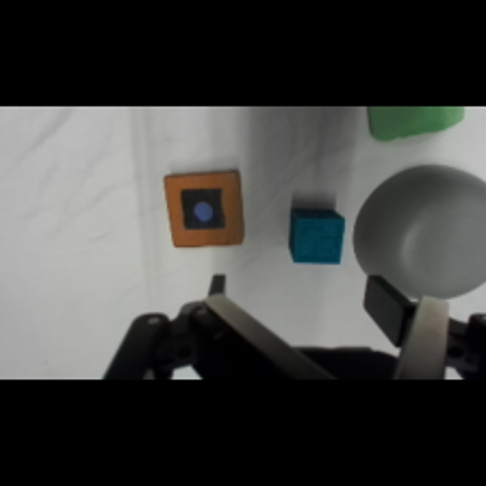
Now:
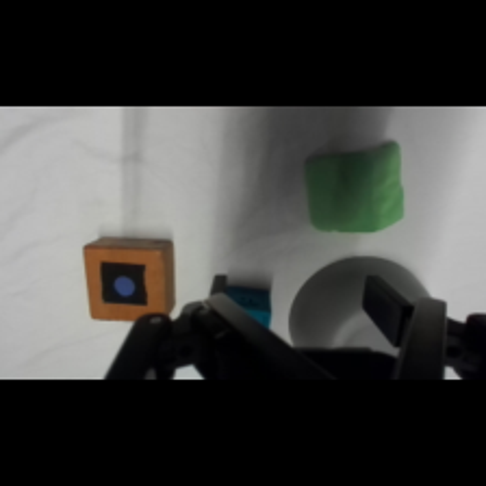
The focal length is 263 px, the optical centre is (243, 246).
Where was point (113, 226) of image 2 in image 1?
[184, 161]
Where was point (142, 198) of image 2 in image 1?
[209, 130]
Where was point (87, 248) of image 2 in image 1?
[168, 178]
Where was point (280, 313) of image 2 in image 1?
[344, 231]
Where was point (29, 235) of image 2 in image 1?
[108, 178]
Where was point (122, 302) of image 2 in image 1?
[202, 228]
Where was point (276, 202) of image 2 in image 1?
[337, 119]
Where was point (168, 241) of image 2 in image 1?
[235, 171]
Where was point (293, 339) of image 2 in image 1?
[359, 254]
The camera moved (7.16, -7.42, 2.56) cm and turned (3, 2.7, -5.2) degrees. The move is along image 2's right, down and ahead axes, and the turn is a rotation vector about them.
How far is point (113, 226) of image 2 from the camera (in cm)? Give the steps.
Same point in image 1: (184, 161)
Lens distortion: small
Corrected for the turn = (184, 161) rotated by (-3, -2.7, 5.2) degrees = (179, 170)
Parallax in x = 179 - 113 = 66 px
Pixels from centre = 179 - 243 = -64 px
Depth = (focal length * move right - pixels from centre * move ahead) / parallax = (263 * 7.16 - (-64) * 2.56) / 66 = (1883.08 - (-163.84)) / 66 = 2046.92 / 66 = 31.0 cm
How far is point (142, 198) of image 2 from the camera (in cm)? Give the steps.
Same point in image 1: (209, 130)
Lens distortion: small
Corrected for the turn = (209, 130) rotated by (-3, -2.7, 5.2) degrees = (207, 142)
Parallax in x = 207 - 142 = 65 px
Pixels from centre = 207 - 243 = -36 px
Depth = (focal length * move right - pixels from centre * move ahead) / parallax = (263 * 7.16 - (-36) * 2.56) / 65 = (1883.08 - (-92.16)) / 65 = 1975.24 / 65 = 30.4 cm
